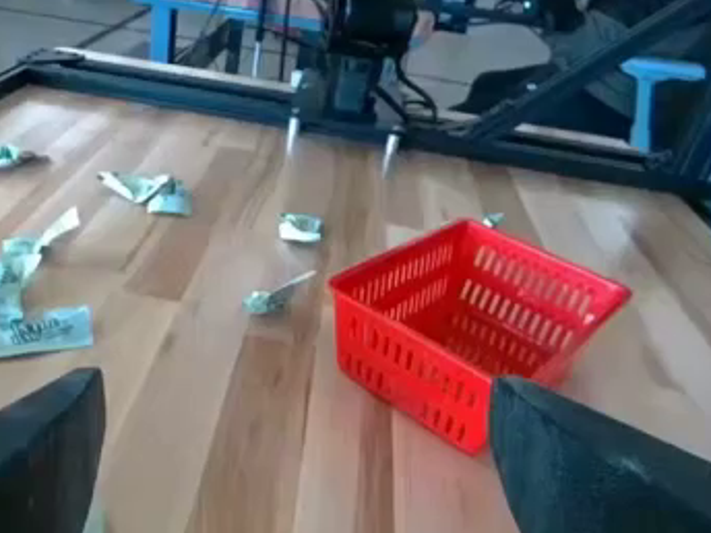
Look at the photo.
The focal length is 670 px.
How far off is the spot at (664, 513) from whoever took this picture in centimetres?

7.4cm

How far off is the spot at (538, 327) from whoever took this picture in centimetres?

44.9cm

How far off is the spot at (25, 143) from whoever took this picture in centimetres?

58.2cm

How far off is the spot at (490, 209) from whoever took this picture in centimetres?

64.3cm

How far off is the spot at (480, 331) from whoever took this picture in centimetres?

45.8cm

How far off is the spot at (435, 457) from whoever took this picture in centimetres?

34.2cm

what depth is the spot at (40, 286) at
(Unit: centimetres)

39.4cm

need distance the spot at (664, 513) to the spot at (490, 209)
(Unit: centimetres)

58.1cm

